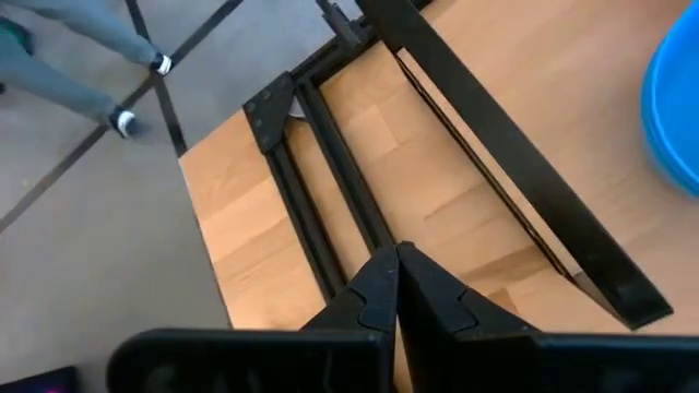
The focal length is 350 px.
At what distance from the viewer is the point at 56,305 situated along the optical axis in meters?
1.546

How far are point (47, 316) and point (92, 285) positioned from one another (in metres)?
0.319

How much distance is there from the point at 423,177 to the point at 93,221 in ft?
5.649

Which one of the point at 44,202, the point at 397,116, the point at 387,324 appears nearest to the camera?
the point at 387,324

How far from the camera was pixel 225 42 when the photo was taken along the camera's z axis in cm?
142.1

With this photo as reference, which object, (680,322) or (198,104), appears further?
(198,104)

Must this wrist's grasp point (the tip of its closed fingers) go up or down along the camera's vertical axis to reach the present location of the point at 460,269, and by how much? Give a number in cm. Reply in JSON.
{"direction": "down", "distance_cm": 3.5}

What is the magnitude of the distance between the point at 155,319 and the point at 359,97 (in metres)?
1.353

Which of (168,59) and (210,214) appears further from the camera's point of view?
(168,59)

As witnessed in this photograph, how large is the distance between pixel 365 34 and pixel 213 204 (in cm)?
22.8

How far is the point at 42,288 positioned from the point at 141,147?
824 millimetres

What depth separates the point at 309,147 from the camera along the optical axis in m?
0.335

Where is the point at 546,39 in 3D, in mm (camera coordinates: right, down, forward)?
(152, -126, 275)

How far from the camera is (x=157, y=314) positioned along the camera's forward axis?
1.314 metres

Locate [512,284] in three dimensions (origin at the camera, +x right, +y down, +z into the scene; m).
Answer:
(0.117, 0.062, 0.257)

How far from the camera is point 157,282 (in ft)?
4.392

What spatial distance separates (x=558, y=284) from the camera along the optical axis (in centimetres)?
24.7

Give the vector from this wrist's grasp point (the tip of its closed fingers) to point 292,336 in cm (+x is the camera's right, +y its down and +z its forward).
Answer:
(-1.6, -0.6, -7.5)

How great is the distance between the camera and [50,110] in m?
1.763

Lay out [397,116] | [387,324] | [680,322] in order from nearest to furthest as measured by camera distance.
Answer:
[387,324] → [680,322] → [397,116]

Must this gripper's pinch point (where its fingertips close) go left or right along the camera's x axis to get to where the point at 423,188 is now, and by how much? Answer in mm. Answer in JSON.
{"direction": "right", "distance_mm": 48}

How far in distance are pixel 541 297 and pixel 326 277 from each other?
164mm

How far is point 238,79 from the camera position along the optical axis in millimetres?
1368

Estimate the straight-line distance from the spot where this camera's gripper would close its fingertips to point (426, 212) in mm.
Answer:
187

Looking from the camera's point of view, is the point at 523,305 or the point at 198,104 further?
the point at 198,104

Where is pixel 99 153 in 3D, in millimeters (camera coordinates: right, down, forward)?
(-1144, -210, 1582)

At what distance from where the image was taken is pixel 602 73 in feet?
0.851
